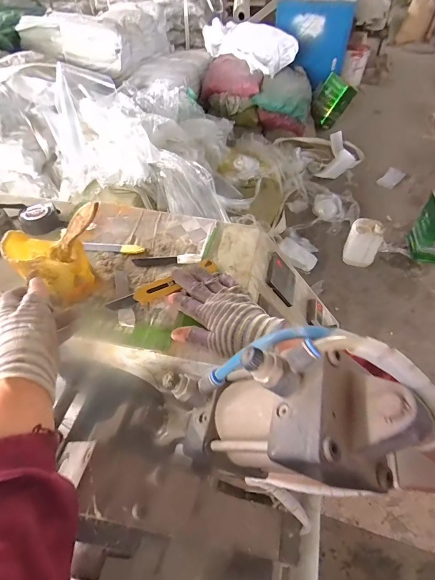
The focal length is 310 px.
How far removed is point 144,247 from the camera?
0.524 metres

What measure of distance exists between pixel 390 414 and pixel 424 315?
179.3 centimetres

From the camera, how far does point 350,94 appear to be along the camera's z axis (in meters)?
2.348

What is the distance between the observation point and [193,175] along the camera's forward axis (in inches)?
72.74

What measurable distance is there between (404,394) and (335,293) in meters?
1.768

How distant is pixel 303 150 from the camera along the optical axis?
2.376m

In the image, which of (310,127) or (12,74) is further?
(310,127)

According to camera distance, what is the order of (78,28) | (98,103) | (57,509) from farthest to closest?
(78,28)
(98,103)
(57,509)

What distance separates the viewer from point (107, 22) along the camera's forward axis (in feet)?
6.613

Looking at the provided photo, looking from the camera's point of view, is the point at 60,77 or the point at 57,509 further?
the point at 60,77

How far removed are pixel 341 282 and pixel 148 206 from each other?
1213mm

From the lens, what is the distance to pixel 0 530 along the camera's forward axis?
192mm

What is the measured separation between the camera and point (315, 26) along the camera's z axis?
7.286 feet

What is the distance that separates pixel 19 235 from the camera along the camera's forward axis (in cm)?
41.6

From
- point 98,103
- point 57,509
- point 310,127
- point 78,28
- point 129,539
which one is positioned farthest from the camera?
point 310,127

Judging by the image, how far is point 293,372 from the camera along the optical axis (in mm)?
184

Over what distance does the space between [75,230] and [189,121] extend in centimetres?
179.4

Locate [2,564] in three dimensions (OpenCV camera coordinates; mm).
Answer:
(-124, 159, 180)

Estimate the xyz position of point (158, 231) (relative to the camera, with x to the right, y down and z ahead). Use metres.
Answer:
(-0.102, -0.101, 0.547)

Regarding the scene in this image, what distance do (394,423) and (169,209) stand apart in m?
1.770

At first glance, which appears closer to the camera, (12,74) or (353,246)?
(353,246)

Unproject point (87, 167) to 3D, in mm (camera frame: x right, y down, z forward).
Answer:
(-725, -683, 1788)

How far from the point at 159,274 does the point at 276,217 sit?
163.6cm
